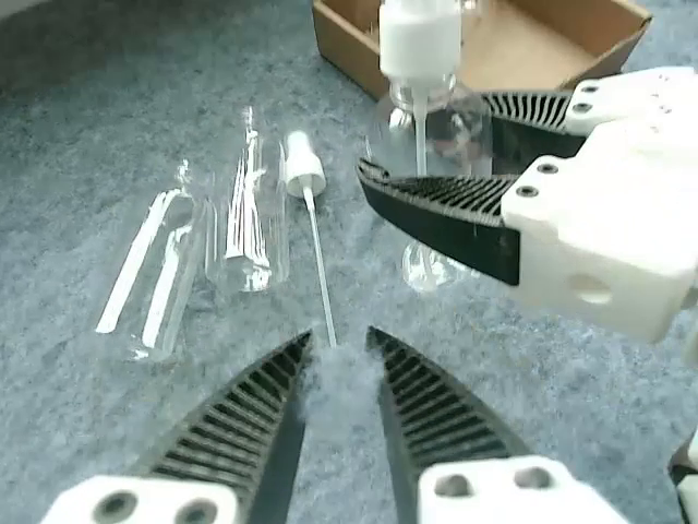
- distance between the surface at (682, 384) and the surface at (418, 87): 0.19 meters
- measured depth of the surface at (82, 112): 0.33 meters
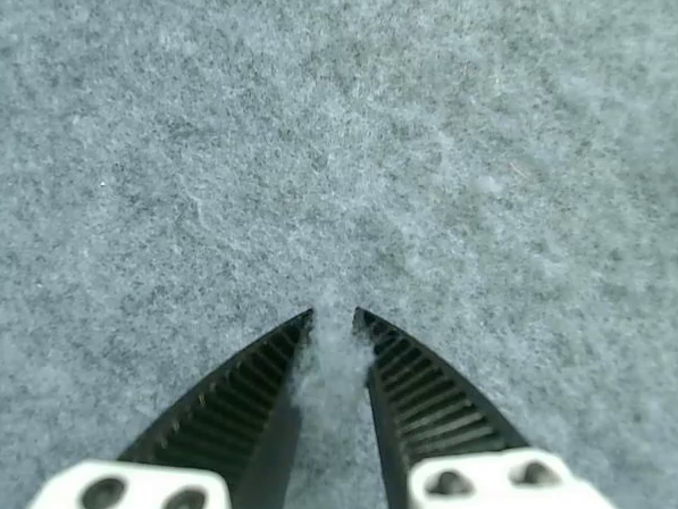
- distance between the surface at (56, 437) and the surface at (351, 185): 0.10 meters
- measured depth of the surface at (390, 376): 0.11 meters
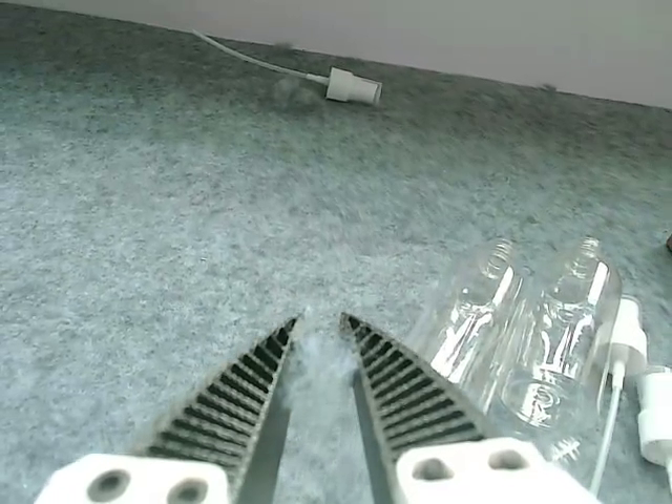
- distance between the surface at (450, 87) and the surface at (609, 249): 0.20 meters
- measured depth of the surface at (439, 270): 0.27 meters
